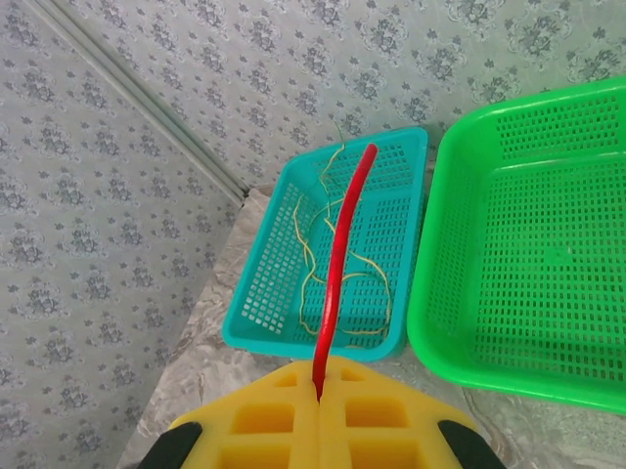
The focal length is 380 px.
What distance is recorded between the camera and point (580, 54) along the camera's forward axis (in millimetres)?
455

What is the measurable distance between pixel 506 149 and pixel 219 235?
0.64 metres

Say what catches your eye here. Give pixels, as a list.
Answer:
- red cable (337, 264)

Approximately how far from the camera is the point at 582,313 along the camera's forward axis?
0.41 metres

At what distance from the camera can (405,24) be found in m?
0.49

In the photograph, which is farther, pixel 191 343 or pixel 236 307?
pixel 191 343

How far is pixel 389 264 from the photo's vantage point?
0.57 m

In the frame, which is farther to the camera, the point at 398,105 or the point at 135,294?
the point at 135,294

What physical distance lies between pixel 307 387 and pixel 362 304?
491 millimetres

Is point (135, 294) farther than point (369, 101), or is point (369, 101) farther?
point (135, 294)

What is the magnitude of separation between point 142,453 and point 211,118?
0.62m

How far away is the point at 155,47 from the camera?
653 millimetres

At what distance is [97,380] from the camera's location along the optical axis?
67.4 centimetres

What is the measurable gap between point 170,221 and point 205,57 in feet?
1.12

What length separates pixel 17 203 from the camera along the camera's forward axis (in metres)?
0.59

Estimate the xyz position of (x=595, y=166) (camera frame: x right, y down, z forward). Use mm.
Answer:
(365, -89, 492)

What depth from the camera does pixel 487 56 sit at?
0.49 m

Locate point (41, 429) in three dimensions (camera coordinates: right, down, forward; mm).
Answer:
(-435, 310, 603)
